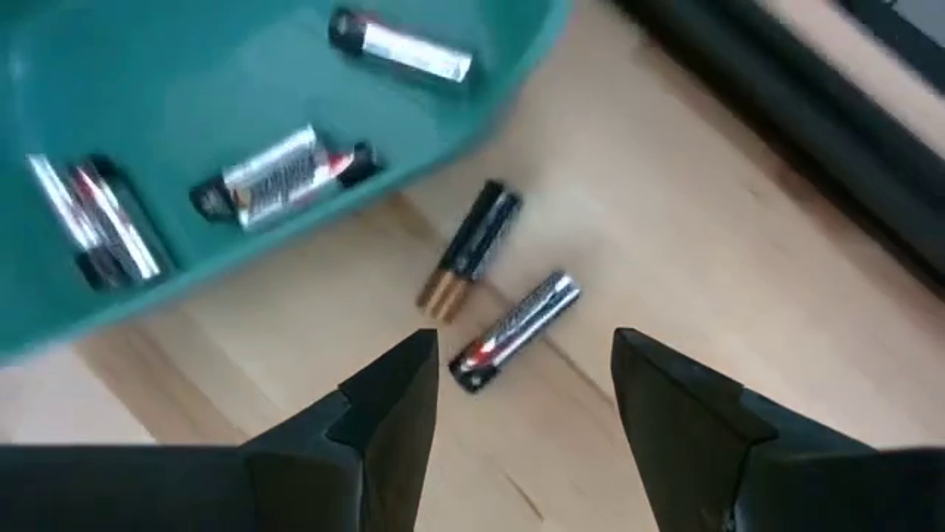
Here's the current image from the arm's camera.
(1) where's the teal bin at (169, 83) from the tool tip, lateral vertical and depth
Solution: 0.123 metres left, 0.058 metres up, 0.088 metres forward
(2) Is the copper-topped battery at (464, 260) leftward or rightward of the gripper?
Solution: Left
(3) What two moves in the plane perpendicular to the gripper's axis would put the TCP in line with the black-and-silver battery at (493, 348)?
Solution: 0.006 metres left, 0.021 metres down
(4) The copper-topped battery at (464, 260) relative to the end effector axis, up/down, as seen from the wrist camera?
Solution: 0.004 metres up
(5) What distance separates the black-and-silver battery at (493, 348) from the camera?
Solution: 0.150 metres
